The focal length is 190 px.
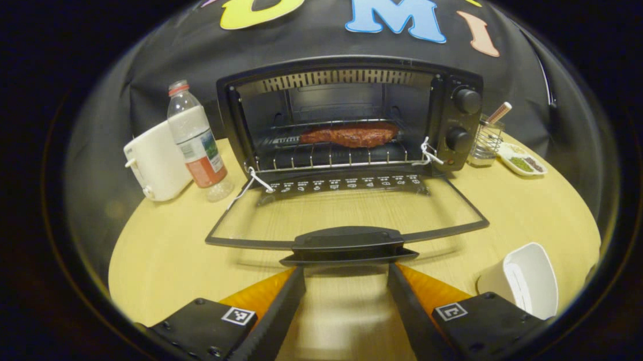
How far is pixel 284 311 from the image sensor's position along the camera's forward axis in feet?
0.269

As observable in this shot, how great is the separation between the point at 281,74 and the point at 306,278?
0.243 m

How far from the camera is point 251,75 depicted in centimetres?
16.9

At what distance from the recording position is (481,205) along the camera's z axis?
0.190 metres

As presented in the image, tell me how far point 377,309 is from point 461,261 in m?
0.107

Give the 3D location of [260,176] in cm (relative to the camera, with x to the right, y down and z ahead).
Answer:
(-9.3, -0.8, 27.1)

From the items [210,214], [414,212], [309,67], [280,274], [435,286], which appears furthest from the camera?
[210,214]

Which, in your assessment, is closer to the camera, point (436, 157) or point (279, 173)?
point (436, 157)

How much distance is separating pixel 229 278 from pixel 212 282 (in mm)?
26

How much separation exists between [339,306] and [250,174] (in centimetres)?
22.9

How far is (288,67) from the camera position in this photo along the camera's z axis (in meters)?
0.163

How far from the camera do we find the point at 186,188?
345mm

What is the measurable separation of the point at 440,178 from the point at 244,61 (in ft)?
2.037

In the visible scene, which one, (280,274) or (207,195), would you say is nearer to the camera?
(280,274)

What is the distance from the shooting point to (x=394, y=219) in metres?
0.202

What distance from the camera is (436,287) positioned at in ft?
0.262

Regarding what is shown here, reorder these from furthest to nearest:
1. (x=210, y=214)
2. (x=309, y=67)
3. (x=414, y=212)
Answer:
(x=210, y=214) > (x=414, y=212) > (x=309, y=67)

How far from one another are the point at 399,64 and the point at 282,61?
4.96 inches

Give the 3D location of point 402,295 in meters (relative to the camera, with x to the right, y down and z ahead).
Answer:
(0.050, 0.084, 0.087)

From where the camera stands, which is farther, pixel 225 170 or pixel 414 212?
pixel 225 170

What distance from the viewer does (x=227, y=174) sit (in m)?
0.301

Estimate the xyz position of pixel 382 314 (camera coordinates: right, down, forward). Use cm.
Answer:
(4.8, 12.9, 11.0)

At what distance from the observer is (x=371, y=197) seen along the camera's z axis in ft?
0.787
